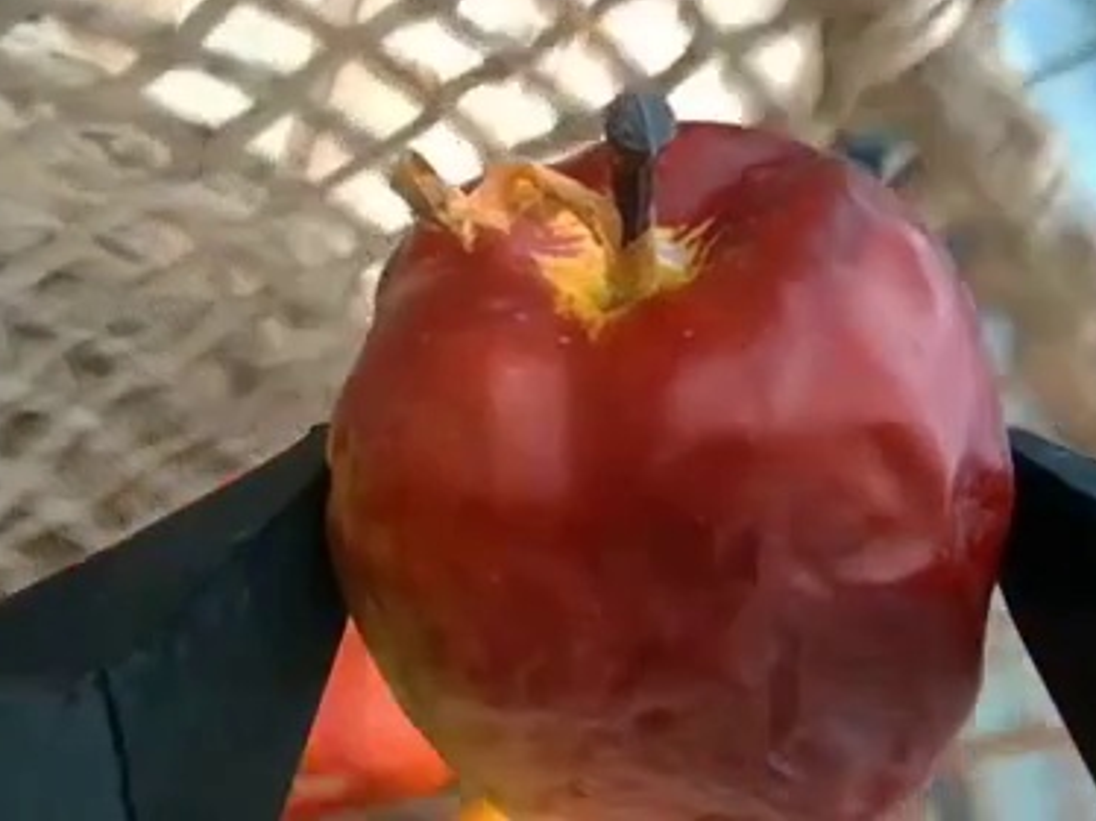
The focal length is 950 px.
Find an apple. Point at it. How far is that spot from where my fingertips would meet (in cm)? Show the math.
Where the fingertips would meet: pixel (684, 459), depth ≈ 10.9 cm
Apple: pixel (669, 470), depth ≈ 7.5 cm
Forward = object depth − fingertip depth = 7.5 − 10.9 = -3.4 cm
Right of the fingertips ≈ -0.4 cm
Down from the fingertips ≈ -0.5 cm
Distance = √(forward² + right² + down²) = √((-3.4)² + (-0.4)² + (-0.5)²) = 3.5 cm
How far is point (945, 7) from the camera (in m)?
0.16
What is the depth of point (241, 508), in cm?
8.2
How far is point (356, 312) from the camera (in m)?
0.26
